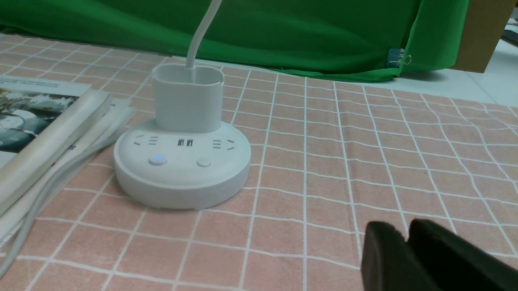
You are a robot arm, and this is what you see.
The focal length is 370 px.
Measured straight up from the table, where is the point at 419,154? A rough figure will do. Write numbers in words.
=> Zero centimetres.
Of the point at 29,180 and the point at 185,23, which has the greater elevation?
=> The point at 185,23.
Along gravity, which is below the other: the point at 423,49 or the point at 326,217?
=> The point at 326,217.
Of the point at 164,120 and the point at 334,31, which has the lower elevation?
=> The point at 164,120.
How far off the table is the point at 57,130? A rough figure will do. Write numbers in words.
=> Four centimetres.
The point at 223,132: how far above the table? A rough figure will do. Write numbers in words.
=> Three centimetres.
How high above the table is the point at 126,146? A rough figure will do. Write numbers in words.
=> Three centimetres.
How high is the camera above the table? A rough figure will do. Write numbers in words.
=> Twenty-five centimetres.
